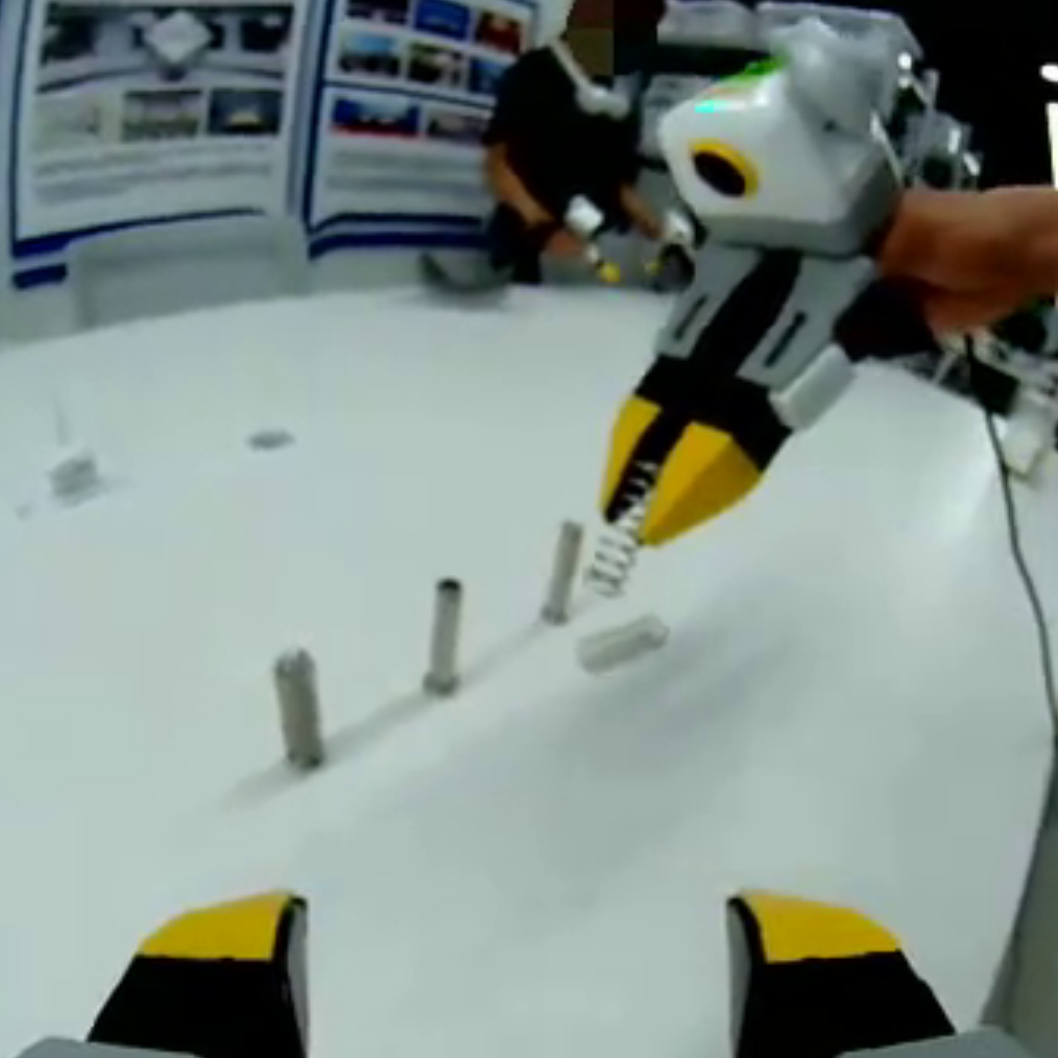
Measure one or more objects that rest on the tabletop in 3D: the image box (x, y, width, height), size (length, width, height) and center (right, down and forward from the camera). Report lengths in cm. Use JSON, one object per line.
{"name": "metal cylinder", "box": [275, 648, 51, 122], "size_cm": [1.5, 0.9, 5.6], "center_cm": [-8.7, 7.2, 23.6]}

